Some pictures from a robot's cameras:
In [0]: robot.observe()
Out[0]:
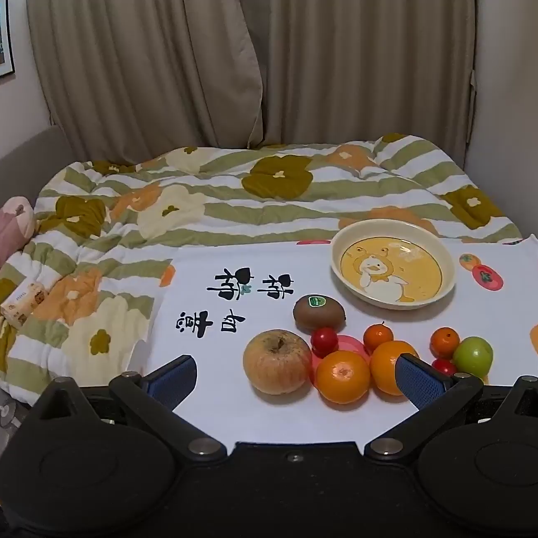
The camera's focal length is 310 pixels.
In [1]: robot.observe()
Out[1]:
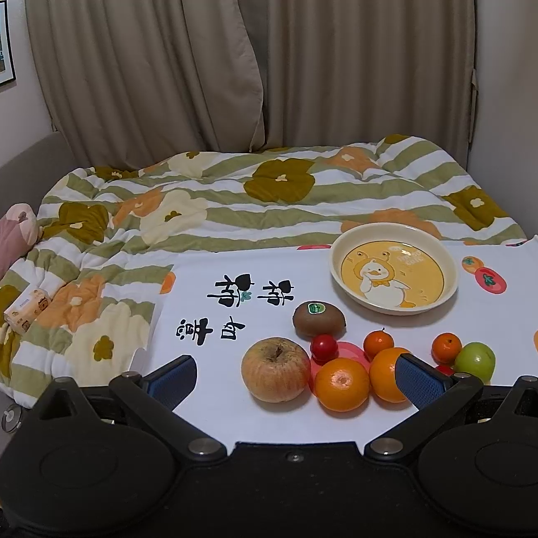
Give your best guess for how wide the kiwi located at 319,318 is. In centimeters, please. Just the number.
4
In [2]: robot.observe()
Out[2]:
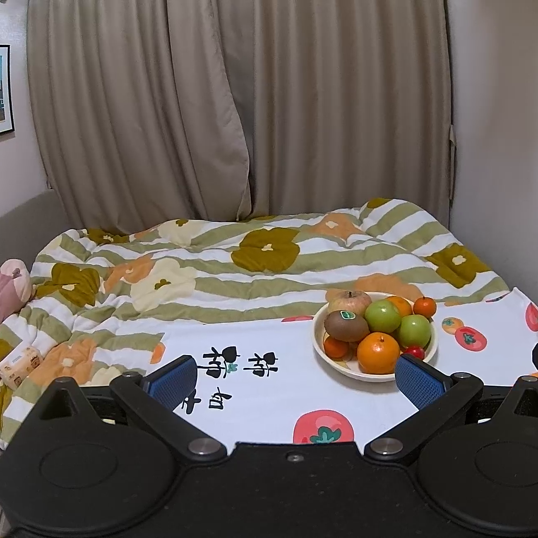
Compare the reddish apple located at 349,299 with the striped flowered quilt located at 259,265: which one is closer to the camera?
reddish apple
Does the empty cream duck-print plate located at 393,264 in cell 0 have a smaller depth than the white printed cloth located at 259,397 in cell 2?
no
